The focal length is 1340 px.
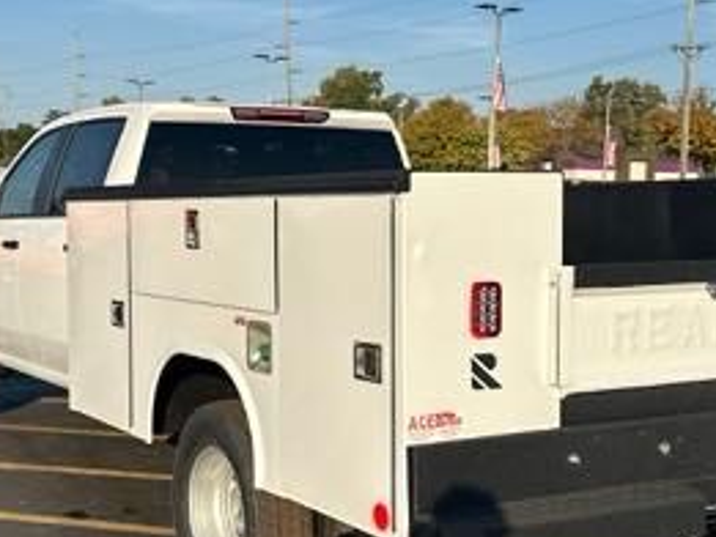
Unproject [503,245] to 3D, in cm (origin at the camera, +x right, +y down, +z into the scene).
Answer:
(43, -7, 395)

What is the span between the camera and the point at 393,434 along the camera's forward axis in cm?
385

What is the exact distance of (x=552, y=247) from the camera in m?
4.05

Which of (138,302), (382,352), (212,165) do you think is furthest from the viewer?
(212,165)

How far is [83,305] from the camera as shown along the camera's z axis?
20.6 ft

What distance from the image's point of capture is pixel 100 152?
6.89 meters

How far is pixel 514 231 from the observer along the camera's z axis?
156 inches

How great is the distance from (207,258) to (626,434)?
5.50 ft

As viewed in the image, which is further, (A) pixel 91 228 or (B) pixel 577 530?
(A) pixel 91 228

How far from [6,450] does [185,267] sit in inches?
152

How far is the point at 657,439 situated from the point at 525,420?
51cm

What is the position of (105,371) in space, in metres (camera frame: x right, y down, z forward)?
(-1.14, 0.47, 6.04)

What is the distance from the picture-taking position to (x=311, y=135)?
712cm

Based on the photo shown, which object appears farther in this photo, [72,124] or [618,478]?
[72,124]

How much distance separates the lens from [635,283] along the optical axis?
13.9ft

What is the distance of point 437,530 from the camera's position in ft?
12.4

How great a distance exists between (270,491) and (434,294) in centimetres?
116

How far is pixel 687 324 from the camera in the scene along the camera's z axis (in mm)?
4398

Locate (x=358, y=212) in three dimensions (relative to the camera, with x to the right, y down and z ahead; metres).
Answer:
(0.00, -0.16, 3.96)

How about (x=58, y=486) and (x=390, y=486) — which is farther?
(x=58, y=486)

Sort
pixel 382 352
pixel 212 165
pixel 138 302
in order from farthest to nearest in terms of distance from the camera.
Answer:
1. pixel 212 165
2. pixel 138 302
3. pixel 382 352

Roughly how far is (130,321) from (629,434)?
240 cm

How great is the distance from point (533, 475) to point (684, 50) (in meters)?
53.3
